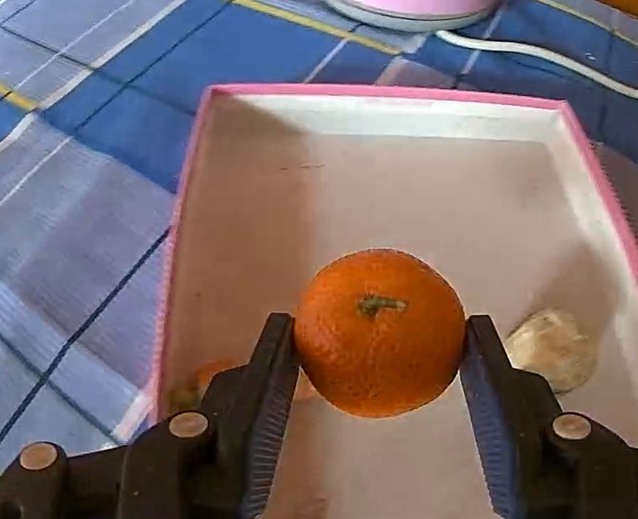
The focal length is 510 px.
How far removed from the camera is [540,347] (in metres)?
0.17

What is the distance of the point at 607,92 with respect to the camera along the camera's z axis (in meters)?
0.29

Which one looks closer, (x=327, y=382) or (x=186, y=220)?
(x=327, y=382)

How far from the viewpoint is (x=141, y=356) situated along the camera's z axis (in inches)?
7.34

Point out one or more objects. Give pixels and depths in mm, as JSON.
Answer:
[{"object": "tangerine", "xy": [379, 333], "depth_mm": 99}, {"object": "pale lumpy fruit", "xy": [556, 347], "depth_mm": 167}, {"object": "pink-rimmed white tray", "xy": [520, 223], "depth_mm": 225}]

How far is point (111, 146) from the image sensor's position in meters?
0.25

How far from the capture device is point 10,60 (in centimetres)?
29.1

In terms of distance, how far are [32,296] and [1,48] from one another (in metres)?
0.22

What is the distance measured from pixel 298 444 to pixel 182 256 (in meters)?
0.08

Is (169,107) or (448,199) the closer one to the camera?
(448,199)

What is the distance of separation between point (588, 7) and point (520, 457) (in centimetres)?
41.4

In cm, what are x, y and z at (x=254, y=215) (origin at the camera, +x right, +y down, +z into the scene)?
(-2.8, -1.9, 22.1)

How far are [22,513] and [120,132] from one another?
22.8 centimetres

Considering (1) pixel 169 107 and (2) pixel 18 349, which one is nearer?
(2) pixel 18 349

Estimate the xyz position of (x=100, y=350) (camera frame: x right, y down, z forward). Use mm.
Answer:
(-86, 37, 186)

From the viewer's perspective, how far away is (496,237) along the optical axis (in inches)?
8.71

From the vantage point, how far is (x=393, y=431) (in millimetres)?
174

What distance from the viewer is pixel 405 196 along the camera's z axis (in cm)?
23.2
